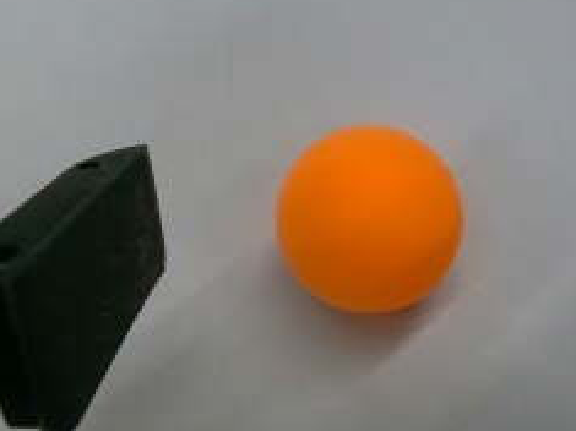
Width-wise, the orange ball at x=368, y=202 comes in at 3.8 cm.
